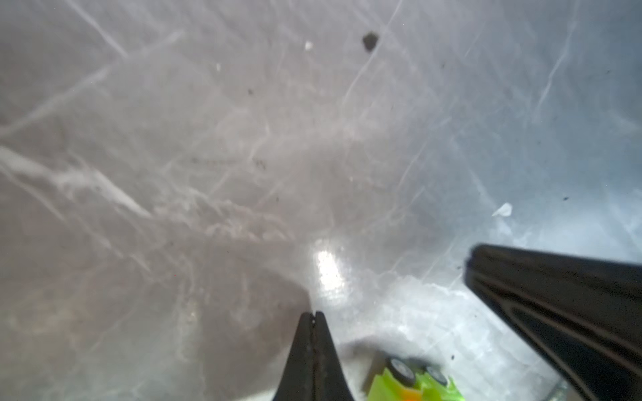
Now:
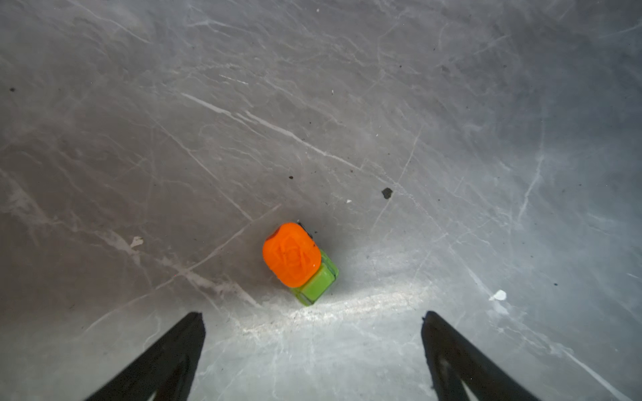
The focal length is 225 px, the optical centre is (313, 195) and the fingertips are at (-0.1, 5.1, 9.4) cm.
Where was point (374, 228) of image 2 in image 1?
[347, 97]
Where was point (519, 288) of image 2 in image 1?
[527, 202]
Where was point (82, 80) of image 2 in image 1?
out of view
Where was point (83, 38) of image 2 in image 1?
out of view
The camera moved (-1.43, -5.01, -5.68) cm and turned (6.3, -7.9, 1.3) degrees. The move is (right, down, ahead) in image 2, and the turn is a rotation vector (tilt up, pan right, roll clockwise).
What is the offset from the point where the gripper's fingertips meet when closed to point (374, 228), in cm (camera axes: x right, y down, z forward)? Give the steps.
Same point in image 1: (347, 97)
Lens distortion: small
Without the rotation = (347, 97) rotated by (-6.3, 7.9, -1.3) degrees = (376, 122)
Shift in y = 122 − 228 = -106 px
Pixels from centre = 122 − 195 = -73 px
Depth = (focal length × move down − pixels from centre × move ahead) ÷ shift = (225 × (-5.01) − (-73) × (-5.68)) ÷ (-106) = (-1127.25 − 414.64) ÷ (-106) = -1541.89 ÷ (-106) = 14.5 cm
Right of the camera = (x − centre x) × depth ÷ focal length = (374 − 313) × 14.5 ÷ 225 = 3.9 cm
Down from the camera = (y − centre y) × depth ÷ focal length = (228 − 195) × 14.5 ÷ 225 = 2.1 cm
Offset = (right, down, depth) − fingertips = (3.9, 2.1, 14.5) − (-0.1, 5.1, 9.4) = (4.0, -3.0, 5.1) cm
Is that point where the fingertips would close? no
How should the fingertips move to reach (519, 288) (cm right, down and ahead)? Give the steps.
Same point in image 1: (527, 202)
Lens distortion: small
Without the rotation = (527, 202) rotated by (-6.3, 7.9, -1.3) degrees = (598, 224)
Shift in x = 598 − 519 = 79 px
Pixels from centre = 598 − 313 = 285 px
Depth = (focal length × move right − pixels from centre × move ahead) ÷ shift = (225 × (-1.43) − 285 × (-5.68)) ÷ 79 = (-321.75 − (-1618.8)) ÷ 79 = 1297.05 ÷ 79 = 16.4 cm
Right of the camera ≈ 15.1 cm
Down from the camera ≈ 6.4 cm
Offset = (right, down, depth) − fingertips = (15.1, 6.4, 16.4) − (-0.1, 5.1, 9.4) = (15.2, 1.3, 7.0) cm
Is that point where the fingertips would close? no
